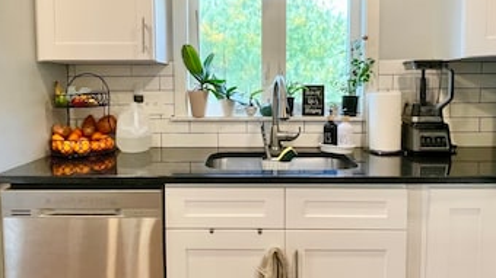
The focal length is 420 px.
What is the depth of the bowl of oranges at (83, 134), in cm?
207.6
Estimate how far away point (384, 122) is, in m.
2.06
